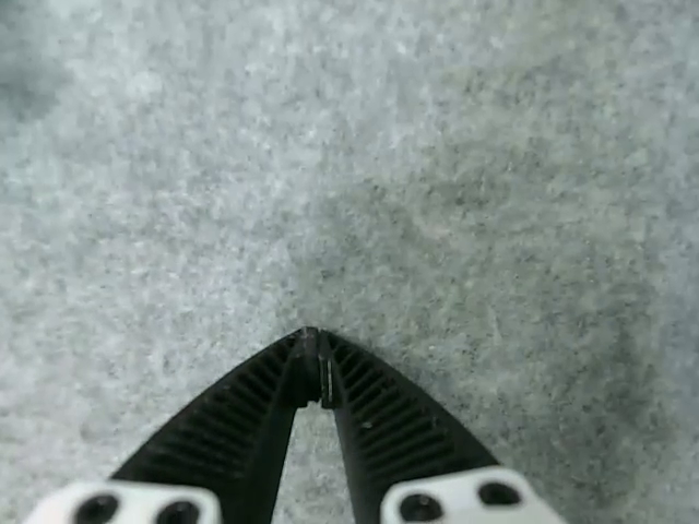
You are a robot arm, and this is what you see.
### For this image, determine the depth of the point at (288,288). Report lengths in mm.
about 123 mm

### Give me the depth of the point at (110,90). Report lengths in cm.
about 11.7 cm

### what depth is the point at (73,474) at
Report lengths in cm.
about 12.5 cm

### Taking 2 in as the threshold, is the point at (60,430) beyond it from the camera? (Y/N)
Y

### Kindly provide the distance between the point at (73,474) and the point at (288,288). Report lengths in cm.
about 7.1 cm

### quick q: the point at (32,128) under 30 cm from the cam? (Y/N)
Y

